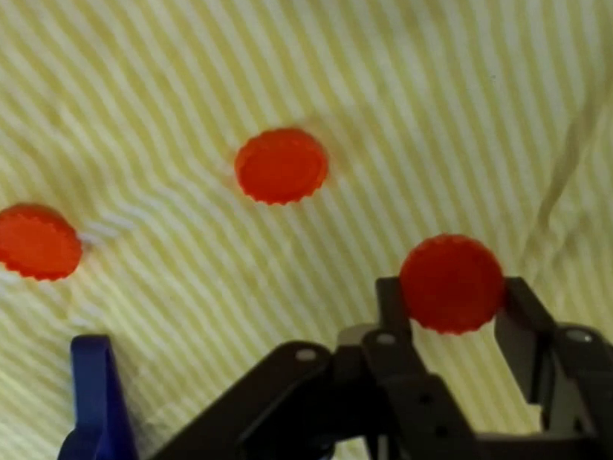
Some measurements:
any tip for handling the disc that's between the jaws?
Keep a steady, light grip on its ridged edge so it doesn't slip out.
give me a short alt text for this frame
Black gripper holding a red disc above striped fabric
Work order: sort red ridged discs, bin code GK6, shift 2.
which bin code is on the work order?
Bin code GK6
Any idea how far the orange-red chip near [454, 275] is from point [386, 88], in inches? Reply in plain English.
A straight line from the orange-red chip near [454, 275] to point [386, 88] would be 2.6 inches long.
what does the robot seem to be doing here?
It seems to be picking up or placing small red-orange discs on a striped cloth.
